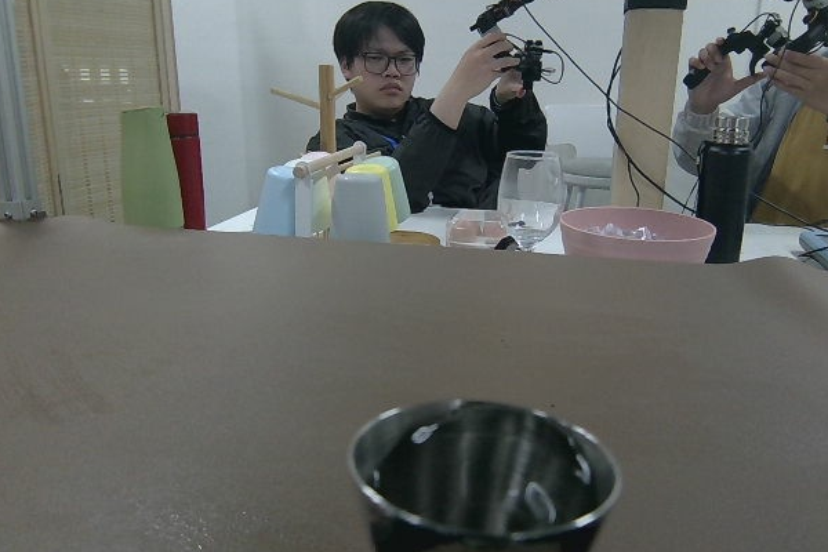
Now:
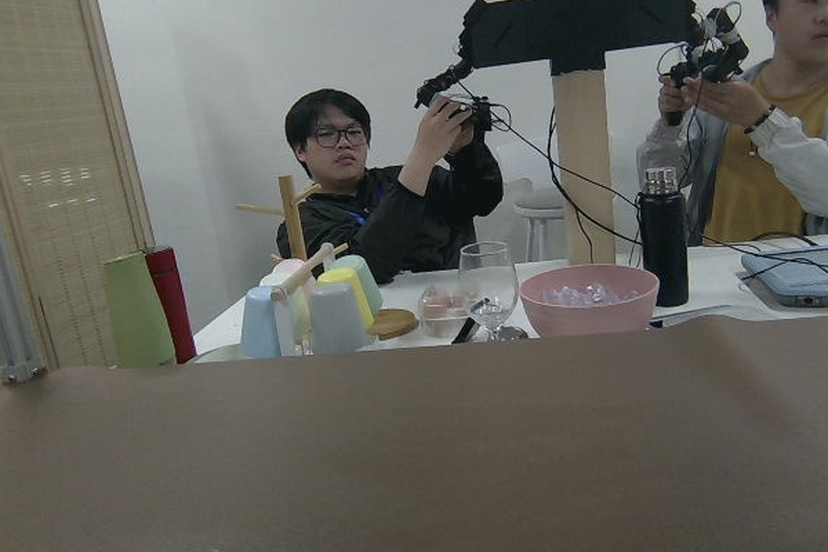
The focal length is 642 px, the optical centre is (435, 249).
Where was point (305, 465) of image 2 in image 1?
[305, 325]
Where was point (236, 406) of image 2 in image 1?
[239, 268]
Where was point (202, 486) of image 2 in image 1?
[187, 327]
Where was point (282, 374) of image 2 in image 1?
[293, 249]
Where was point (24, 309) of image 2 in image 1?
[31, 144]
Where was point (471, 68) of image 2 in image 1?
out of view
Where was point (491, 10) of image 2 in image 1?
out of view
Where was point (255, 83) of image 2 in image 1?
[308, 4]
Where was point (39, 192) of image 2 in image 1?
[73, 67]
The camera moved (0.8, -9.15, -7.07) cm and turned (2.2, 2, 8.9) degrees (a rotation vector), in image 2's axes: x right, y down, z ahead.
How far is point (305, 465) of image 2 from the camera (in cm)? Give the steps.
In image 1: (305, 325)
Lens distortion: small
With the camera's turn undone = (305, 325) rotated by (-2.2, -2, -8.9) degrees = (296, 372)
Disparity in y = 372 − 465 = -93 px
Pixels from centre = 372 − 249 = 123 px
Depth = (focal length × move down − pixels from centre × move ahead) ÷ disparity = (642 × (-9.15) − 123 × (-7.07)) ÷ (-93) = (-5874.3 − (-869.61)) ÷ (-93) = -5004.69 ÷ (-93) = 53.8 cm
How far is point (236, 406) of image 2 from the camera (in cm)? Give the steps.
In image 1: (239, 268)
Lens distortion: small
With the camera's turn undone = (239, 268) rotated by (-2.2, -2, -8.9) degrees = (221, 325)
Disparity in y = 325 − 406 = -81 px
Pixels from centre = 325 − 249 = 76 px
Depth = (focal length × move down − pixels from centre × move ahead) ÷ disparity = (642 × (-9.15) − 76 × (-7.07)) ÷ (-81) = (-5874.3 − (-537.32)) ÷ (-81) = -5336.98 ÷ (-81) = 65.9 cm
